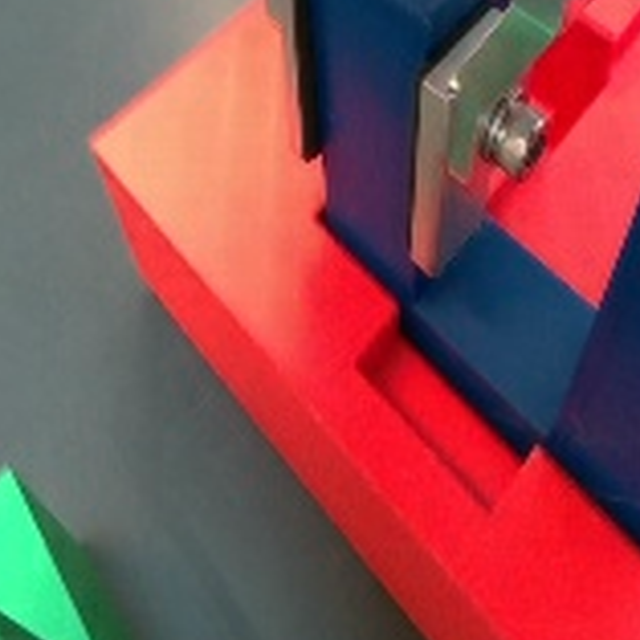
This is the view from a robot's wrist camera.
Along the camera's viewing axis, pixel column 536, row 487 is 13.7 centimeters out.
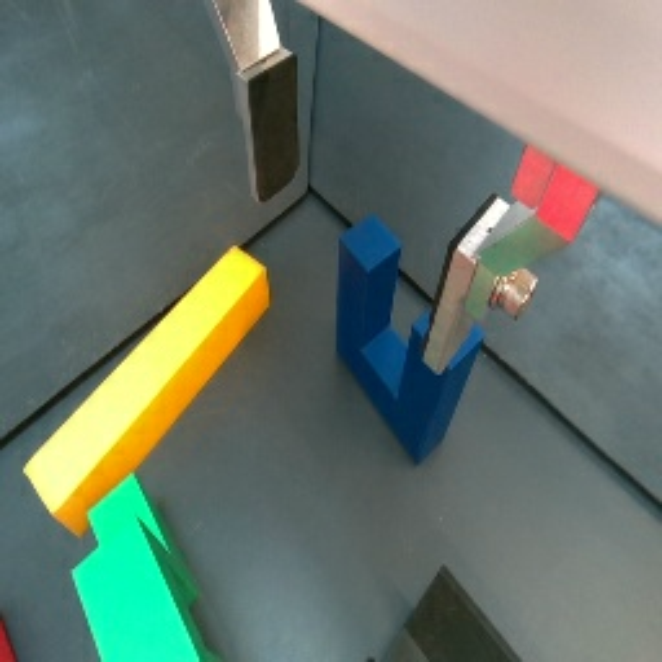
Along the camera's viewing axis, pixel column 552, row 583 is 26.6 centimeters out.
